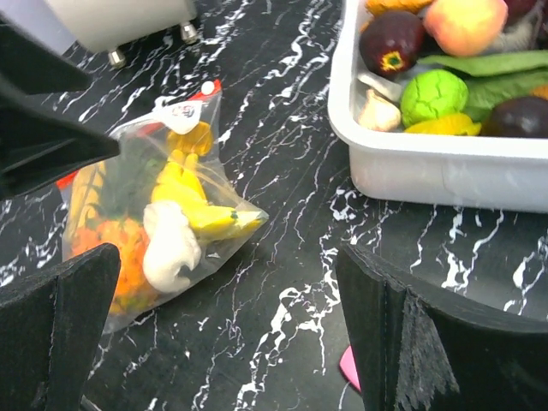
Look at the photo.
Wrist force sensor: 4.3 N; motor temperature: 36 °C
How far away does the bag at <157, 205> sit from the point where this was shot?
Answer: about 34.6 cm
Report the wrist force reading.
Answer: The wrist force sensor reads 4.3 N.
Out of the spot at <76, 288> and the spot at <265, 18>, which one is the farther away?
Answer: the spot at <265, 18>
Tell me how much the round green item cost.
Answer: Can't tell from a photo.
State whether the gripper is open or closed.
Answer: The gripper is open.
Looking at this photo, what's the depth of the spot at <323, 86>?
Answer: about 51.8 cm
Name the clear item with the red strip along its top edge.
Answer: It is a clear plastic zip bag with toy-like produce inside.
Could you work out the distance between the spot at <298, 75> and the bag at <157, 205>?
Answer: about 29.9 cm
